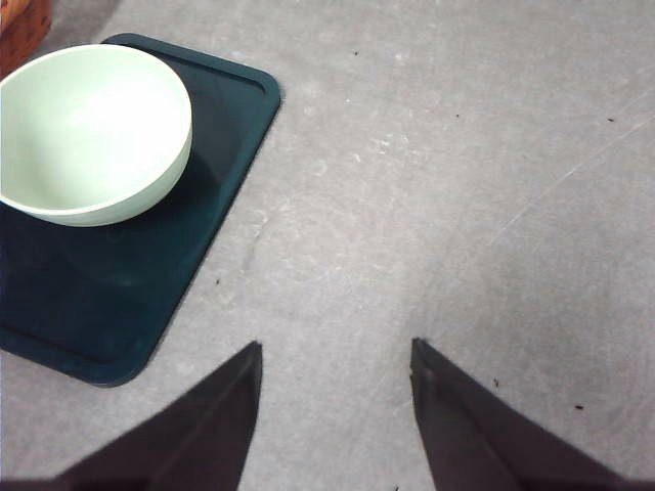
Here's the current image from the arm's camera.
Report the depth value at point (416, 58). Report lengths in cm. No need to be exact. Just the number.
42
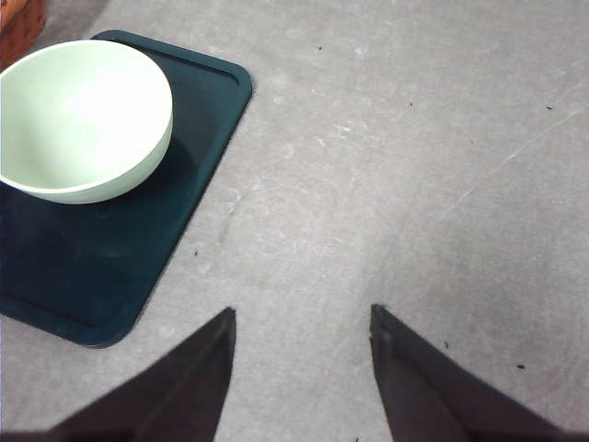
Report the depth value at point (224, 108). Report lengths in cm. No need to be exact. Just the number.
37
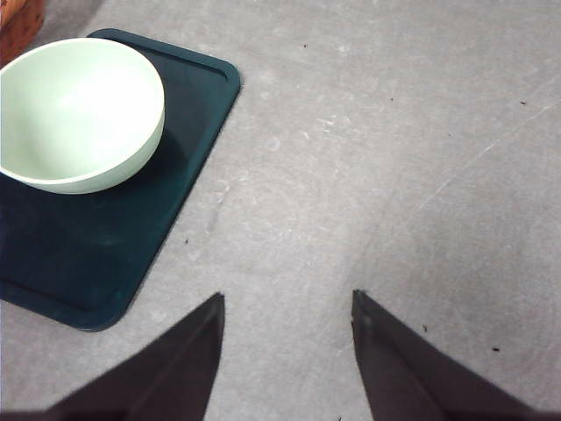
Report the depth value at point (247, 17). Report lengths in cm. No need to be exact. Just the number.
43
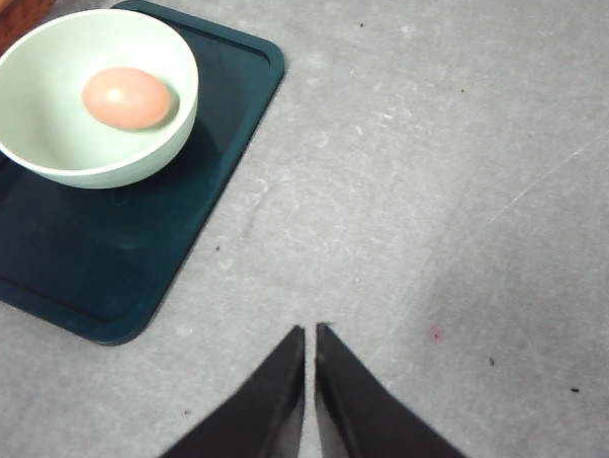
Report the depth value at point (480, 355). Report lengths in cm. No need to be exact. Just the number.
30
